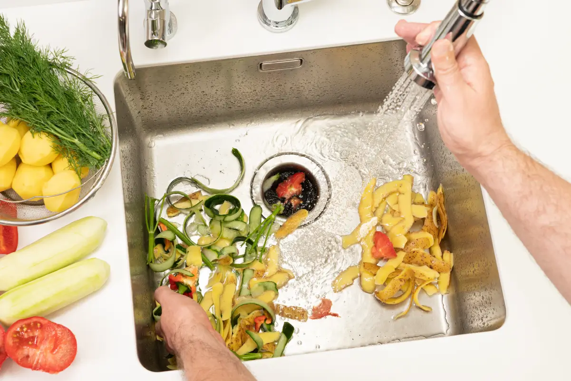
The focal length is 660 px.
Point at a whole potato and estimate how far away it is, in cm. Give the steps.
Location: (61, 187)
Opposite edges: (49, 210), (74, 171)
Size in the image = √((74 − 49)² + (210 − 171)²) = 46 px
Actual size ≈ 5.3 cm
Depth = focal length × actual size / size in the image = 660 × 5.3 / 46 = 76.0 cm
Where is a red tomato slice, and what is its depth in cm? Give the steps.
Location: (40, 345)
Opposite edges: (6, 336), (76, 353)
Size in the image = √((76 − 6)² + (353 − 336)²) = 72 px
Actual size ≈ 8.0 cm
Depth = focal length × actual size / size in the image = 660 × 8.0 / 72 = 73.3 cm
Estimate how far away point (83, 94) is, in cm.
79.0
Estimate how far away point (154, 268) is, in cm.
90.2
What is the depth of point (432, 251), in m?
0.937
